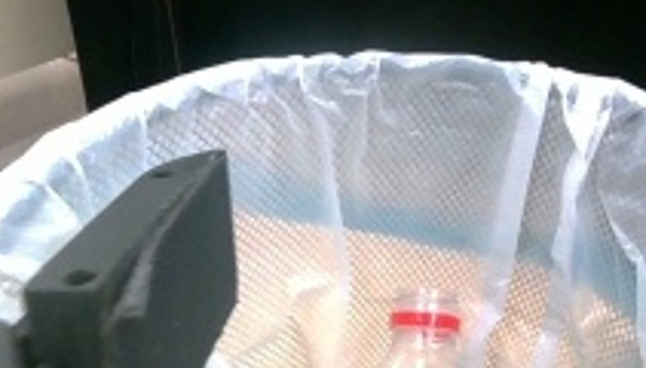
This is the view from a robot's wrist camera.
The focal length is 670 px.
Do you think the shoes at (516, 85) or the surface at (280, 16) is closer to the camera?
The camera can't see the shoes from here.
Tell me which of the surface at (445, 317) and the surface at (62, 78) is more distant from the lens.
the surface at (62, 78)
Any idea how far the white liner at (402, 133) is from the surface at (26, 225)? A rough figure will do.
6 inches
